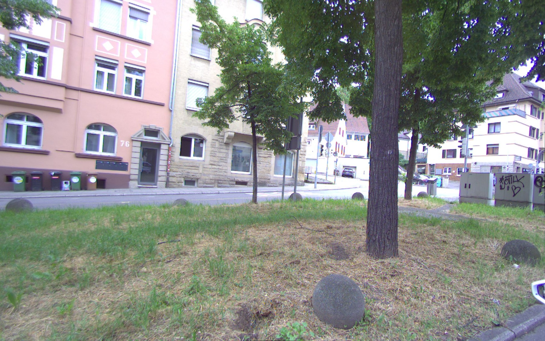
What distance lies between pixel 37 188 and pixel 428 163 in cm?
5632

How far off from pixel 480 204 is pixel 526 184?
8.20 ft

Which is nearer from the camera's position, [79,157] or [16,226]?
[16,226]

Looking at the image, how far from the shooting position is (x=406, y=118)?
11.6 m

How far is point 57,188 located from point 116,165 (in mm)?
2799

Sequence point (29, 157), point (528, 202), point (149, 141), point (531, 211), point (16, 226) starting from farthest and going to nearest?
point (149, 141) → point (29, 157) → point (528, 202) → point (531, 211) → point (16, 226)

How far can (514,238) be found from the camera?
18.3ft

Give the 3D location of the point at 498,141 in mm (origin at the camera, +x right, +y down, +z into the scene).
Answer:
(32233, -4271, 40163)

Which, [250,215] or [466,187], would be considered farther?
[466,187]

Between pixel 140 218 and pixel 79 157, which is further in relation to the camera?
pixel 79 157

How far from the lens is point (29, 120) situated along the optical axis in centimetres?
1377

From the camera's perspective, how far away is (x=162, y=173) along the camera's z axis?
1664 cm

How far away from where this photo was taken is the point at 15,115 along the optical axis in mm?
16488

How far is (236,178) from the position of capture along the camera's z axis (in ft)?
62.1

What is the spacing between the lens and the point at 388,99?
4031 mm

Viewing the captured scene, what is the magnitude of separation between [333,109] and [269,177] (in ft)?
47.6

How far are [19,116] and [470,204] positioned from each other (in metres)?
23.6

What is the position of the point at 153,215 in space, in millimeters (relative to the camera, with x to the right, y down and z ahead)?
(-2613, 893, 6059)

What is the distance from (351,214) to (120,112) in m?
14.3

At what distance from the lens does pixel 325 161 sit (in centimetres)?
4674

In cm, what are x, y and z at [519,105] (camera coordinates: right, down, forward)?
(3585, -943, 4095)

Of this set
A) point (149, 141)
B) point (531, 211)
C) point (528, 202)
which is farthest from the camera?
point (149, 141)

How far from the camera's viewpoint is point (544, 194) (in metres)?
8.53
